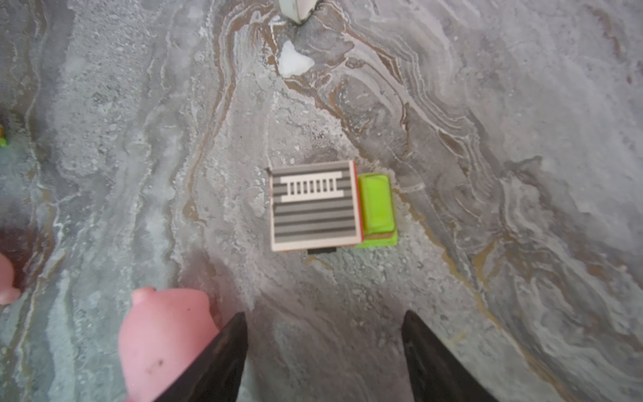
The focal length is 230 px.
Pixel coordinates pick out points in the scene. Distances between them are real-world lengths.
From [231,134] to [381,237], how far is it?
90 millimetres

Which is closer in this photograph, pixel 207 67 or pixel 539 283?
pixel 539 283

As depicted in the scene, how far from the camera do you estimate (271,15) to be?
130 mm

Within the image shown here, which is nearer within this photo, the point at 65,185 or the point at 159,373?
the point at 159,373

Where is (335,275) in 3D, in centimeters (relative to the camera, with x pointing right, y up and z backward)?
(0.6, -3.4, -10.4)

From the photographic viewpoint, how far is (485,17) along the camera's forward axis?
12.5cm

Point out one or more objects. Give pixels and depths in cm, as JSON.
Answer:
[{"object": "brown-green truck", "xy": [314, 205], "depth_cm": 7.3}]

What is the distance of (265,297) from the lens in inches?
4.08

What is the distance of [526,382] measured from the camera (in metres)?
0.094

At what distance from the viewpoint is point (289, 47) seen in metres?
0.126

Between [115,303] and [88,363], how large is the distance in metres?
0.025

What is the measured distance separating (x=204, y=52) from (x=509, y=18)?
17.1cm

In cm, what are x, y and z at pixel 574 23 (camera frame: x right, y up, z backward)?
(13.7, 8.8, -12.2)

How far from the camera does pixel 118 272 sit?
0.355ft

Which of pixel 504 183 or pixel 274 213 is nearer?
pixel 274 213

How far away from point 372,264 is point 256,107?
9.6 centimetres

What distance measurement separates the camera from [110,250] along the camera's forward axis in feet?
0.361

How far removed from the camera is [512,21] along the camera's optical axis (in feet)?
0.406
